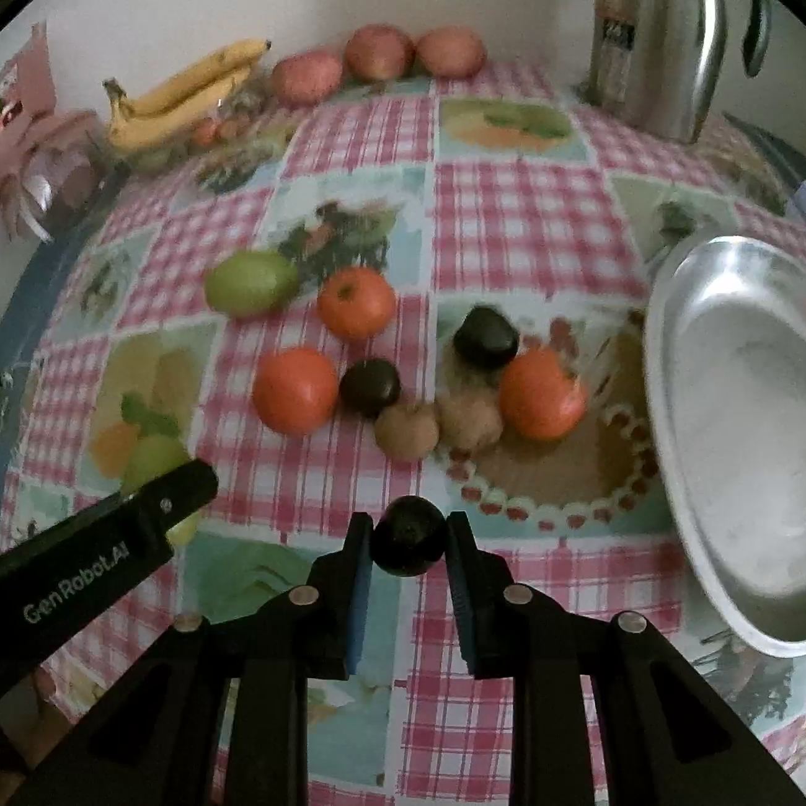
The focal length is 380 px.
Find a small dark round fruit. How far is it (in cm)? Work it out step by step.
Location: (411, 532)
Edge pixels: (380, 519), (439, 557)
Apparent size = √((439 − 380)² + (557 − 519)²) = 70 px
Actual size ≈ 2.2 cm
Distance from the camera = focal length × actual size ÷ apparent size = 380 × 2.2 ÷ 70 = 11.9 cm
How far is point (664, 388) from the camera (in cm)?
12.6
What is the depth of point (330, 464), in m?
0.17
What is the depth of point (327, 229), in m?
0.22
